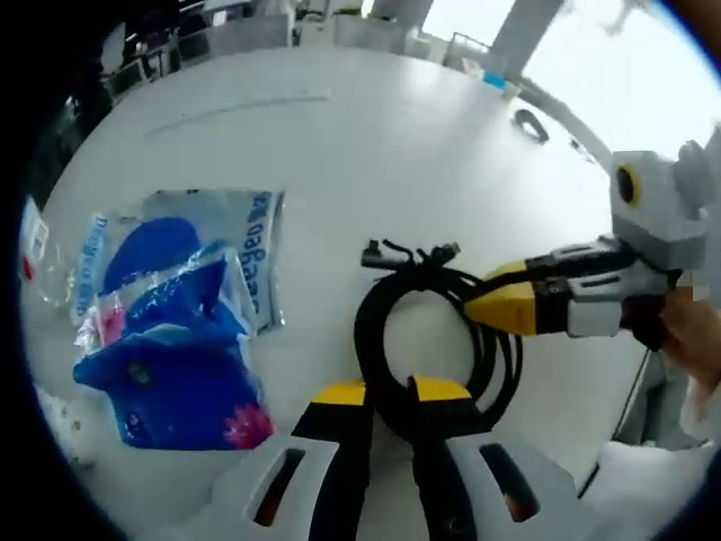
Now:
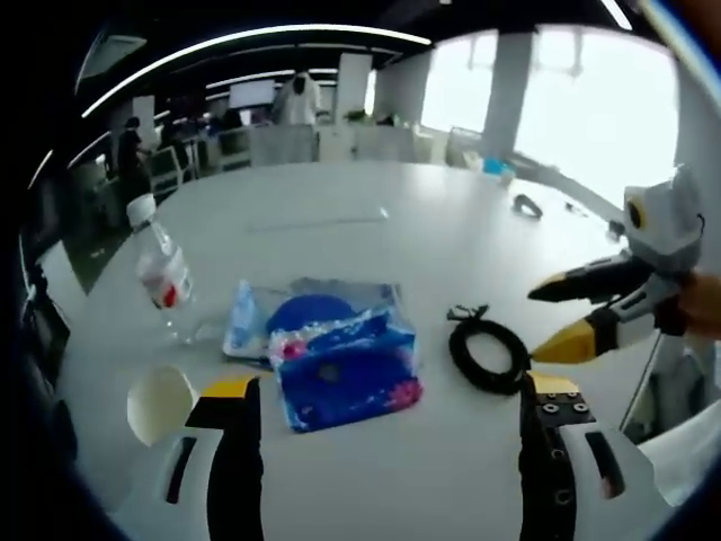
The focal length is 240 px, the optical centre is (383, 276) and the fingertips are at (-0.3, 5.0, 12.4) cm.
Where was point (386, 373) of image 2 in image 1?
[220, 385]
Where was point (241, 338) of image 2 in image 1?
[86, 300]
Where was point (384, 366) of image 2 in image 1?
[215, 373]
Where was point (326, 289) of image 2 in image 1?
[180, 207]
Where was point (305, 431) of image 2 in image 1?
[139, 446]
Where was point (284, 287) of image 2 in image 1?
[136, 211]
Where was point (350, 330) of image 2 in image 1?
[163, 295]
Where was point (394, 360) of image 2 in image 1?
[229, 364]
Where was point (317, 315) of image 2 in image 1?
[153, 256]
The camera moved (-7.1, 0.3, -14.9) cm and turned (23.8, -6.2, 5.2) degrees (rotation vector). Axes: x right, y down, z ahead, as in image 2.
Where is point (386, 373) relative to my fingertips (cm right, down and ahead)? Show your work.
Match in image 1: (220, 385)
Lens distortion: too large to triangulate
Depth by eye ≈ 21.3 cm
Right of the camera ≈ 0.4 cm
Down from the camera ≈ 9.1 cm
Offset = (right, down, depth) - fingertips = (0.4, 9.1, 21.3) - (-0.3, 5.0, 12.4) = (0.7, 4.1, 8.9) cm
Is that point where the fingertips would close? no
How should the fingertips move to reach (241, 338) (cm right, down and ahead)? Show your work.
Match in image 1: (86, 300)
Lens distortion: too large to triangulate
Depth by eye ≈ 22.5 cm
Right of the camera ≈ -15.6 cm
Down from the camera ≈ 6.8 cm
Offset = (right, down, depth) - fingertips = (-15.6, 6.8, 22.5) - (-0.3, 5.0, 12.4) = (-15.3, 1.8, 10.1) cm
Is that point where the fingertips would close? no
